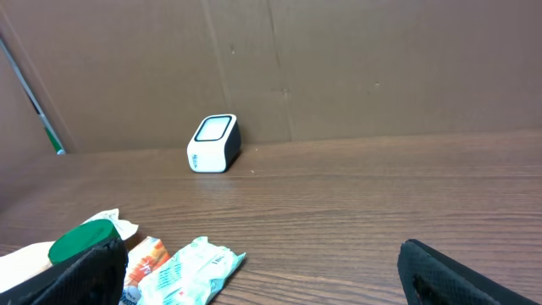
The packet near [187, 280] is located 248 millimetres from the end effector's fingertips.
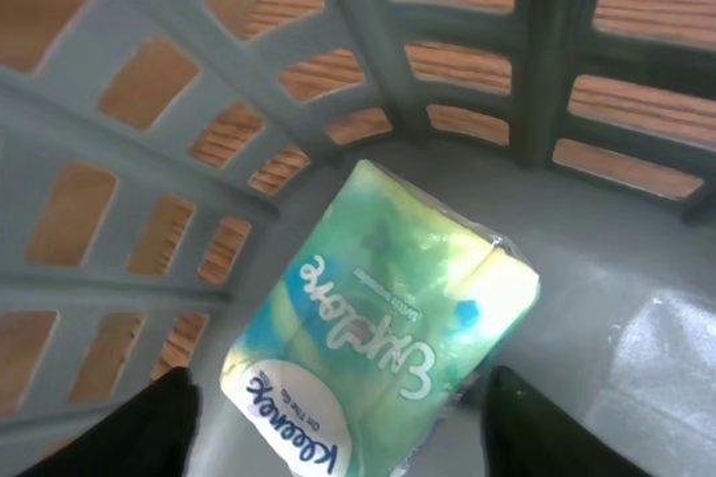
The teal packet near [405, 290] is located 30 millimetres from the end effector's fingertips.
